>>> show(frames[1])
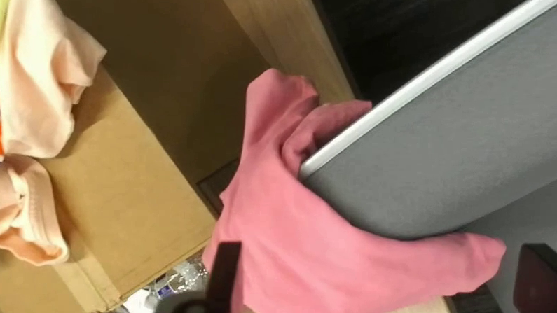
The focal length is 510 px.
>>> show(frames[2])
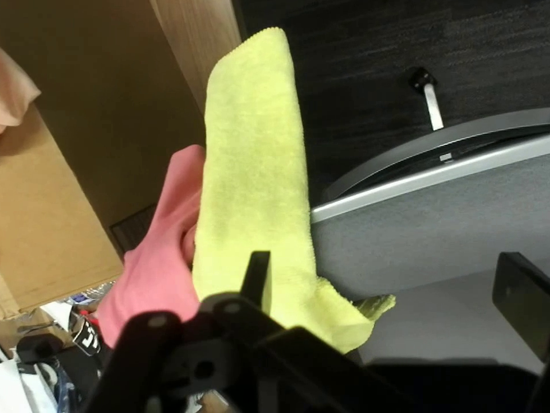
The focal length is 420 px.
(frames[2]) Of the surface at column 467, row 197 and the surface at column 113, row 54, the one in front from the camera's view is the surface at column 467, row 197.
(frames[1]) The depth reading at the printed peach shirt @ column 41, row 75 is 15.7 in.
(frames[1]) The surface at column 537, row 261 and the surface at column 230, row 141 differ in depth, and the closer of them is the surface at column 537, row 261.
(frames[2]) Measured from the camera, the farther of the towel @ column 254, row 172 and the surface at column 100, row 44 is the surface at column 100, row 44.
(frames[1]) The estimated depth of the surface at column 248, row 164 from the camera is 12.4 in.
